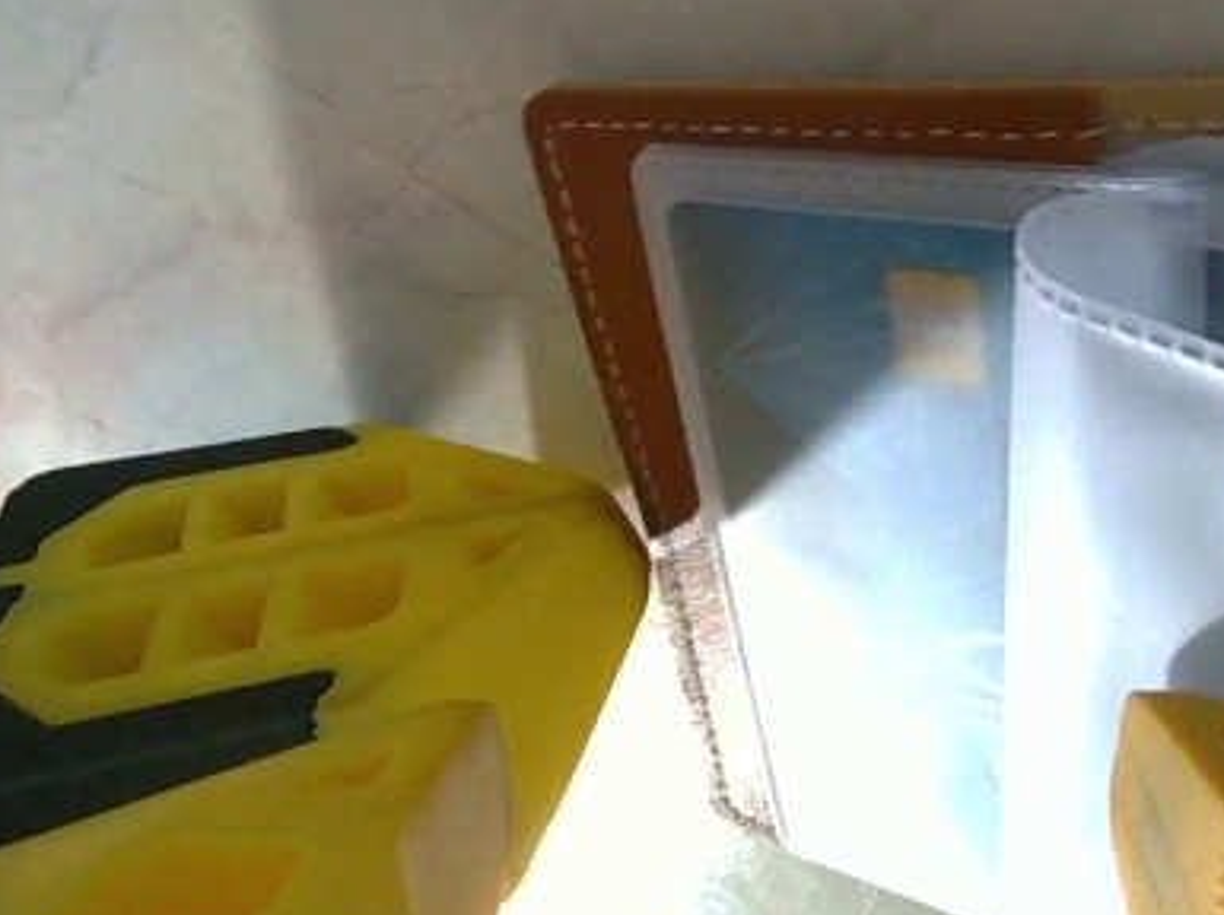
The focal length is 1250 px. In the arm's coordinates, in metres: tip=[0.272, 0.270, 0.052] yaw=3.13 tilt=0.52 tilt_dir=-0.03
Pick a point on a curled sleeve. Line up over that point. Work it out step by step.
Curled sleeve: at (1216, 516)
Going straight down, the gripper lands at: (964, 548)
Gap right in the image: about 0.023 m
Gap up in the image: about 0.016 m
Image right, in the arm's axes = (cos(yaw), sin(yaw)) = (cos(3.13), sin(3.13)) = (-1.000, 0.012)
Image up, in the arm's axes = (-sin(yaw), cos(yaw)) = (-0.012, -1.000)
Move = gap right * image right + gap up * image up = 0.023 * (-1.000, 0.012) + 0.016 * (-0.012, -1.000) = (-0.023, -0.016) m
New position = tip + move = (0.272, 0.270) + (-0.023, -0.016) = (0.249, 0.254) m
Distance to move = sqrt((-0.023)^2 + (-0.016)^2) = 0.028 m
Lined up before moving (within 0.02 m)? 0.028 >= 0.02, so no
